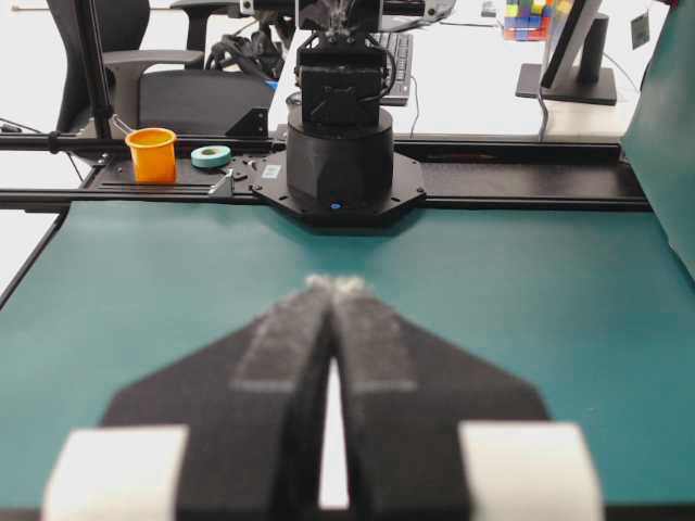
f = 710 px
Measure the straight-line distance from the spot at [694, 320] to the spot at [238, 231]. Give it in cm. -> 44.9cm
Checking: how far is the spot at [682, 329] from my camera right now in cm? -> 60.5cm
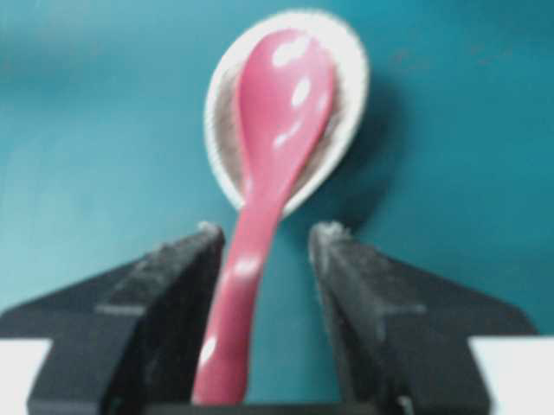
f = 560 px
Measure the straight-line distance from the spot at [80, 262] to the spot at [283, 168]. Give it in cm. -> 10.0cm
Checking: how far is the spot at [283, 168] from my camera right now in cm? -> 20.2cm
